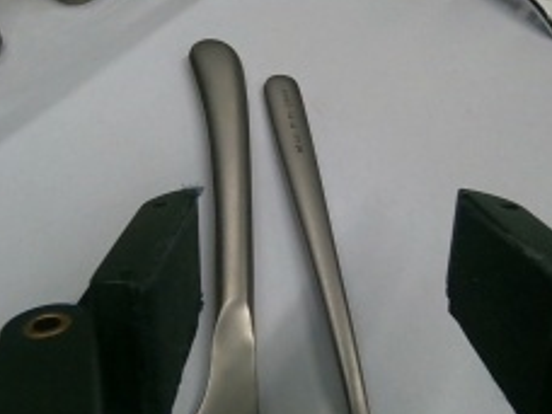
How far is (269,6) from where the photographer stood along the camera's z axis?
8.65 inches

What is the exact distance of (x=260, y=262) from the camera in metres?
0.155

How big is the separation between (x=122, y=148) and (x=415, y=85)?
113 mm

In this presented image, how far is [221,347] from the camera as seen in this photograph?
0.140 metres

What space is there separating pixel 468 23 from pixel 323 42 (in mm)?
70

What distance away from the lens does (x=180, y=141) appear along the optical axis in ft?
0.577

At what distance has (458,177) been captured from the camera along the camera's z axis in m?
0.182

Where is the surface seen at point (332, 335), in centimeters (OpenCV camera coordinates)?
(1.6, 3.5, 14.5)

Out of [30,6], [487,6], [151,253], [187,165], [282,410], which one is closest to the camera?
[151,253]

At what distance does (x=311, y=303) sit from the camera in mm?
150

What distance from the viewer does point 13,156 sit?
0.166 metres

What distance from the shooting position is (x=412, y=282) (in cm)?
15.8

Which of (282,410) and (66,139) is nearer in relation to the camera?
(282,410)

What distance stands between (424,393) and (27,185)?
130 millimetres

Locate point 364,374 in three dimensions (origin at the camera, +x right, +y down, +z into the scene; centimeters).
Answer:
(2.4, 4.5, 14.1)

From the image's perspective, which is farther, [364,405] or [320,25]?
[320,25]

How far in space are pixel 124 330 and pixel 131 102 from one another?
0.128m

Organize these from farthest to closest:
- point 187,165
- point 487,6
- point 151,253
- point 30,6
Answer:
point 487,6 → point 30,6 → point 187,165 → point 151,253

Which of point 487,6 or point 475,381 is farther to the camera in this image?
point 487,6

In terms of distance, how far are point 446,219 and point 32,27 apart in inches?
6.54

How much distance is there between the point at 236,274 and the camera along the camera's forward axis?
149 mm

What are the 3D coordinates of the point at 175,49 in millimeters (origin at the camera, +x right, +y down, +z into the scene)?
(-38, -60, 199)
